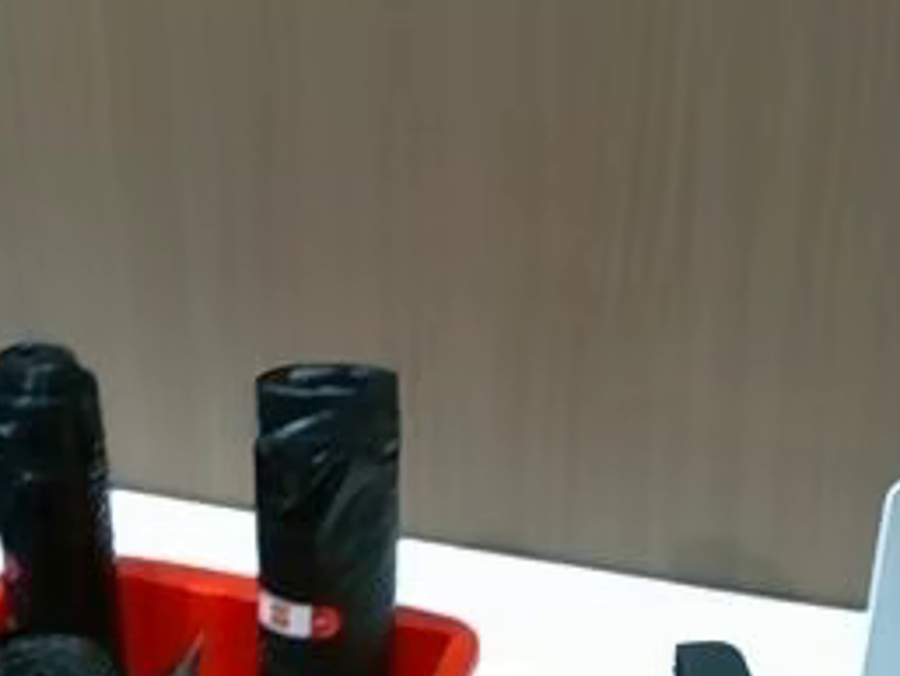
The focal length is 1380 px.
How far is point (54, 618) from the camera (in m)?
0.465
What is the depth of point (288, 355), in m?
0.642
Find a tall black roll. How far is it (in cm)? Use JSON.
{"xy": [323, 446], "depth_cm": 41.3}
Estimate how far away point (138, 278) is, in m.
0.656
